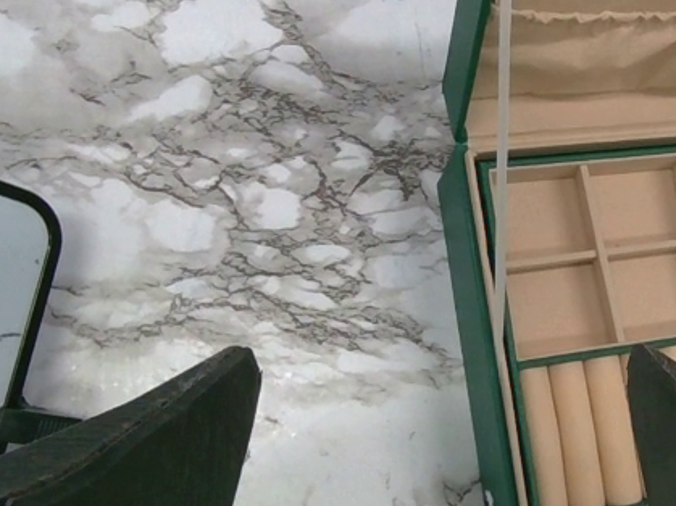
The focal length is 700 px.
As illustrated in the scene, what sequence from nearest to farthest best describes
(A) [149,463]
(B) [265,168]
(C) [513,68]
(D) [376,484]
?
(A) [149,463] → (C) [513,68] → (D) [376,484] → (B) [265,168]

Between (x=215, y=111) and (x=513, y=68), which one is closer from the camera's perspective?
(x=513, y=68)

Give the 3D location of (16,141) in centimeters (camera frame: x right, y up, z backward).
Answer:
(-14.6, 5.2, -35.9)

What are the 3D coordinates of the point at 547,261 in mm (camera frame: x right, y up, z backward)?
(90, -4, -289)

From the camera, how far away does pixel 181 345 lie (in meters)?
0.339

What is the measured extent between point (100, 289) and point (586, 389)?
0.733 feet

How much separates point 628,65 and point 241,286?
7.91 inches

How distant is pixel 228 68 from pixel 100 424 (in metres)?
0.285

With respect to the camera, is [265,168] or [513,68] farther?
[265,168]

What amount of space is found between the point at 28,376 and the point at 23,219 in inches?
2.87

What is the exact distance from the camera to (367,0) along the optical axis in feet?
1.227

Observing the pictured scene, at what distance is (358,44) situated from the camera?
0.369m

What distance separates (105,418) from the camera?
4.31 inches

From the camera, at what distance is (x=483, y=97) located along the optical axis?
300 mm

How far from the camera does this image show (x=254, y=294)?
13.52 inches

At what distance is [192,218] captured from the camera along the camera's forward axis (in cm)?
35.1

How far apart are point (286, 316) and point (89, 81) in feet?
0.486

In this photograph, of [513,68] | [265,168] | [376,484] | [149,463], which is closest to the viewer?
[149,463]

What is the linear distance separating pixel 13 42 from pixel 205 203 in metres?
0.119

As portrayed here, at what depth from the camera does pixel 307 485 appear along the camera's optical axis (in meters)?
0.325

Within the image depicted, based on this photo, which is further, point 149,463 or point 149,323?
point 149,323

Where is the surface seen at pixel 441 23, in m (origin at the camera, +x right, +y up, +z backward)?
(0.056, 0.122, -0.371)

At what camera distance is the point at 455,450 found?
327 mm
